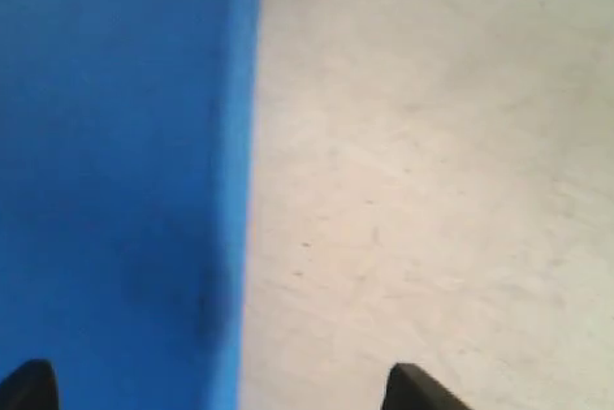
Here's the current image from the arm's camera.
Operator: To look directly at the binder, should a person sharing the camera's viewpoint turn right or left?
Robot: left
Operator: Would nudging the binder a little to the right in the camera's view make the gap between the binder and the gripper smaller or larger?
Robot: smaller
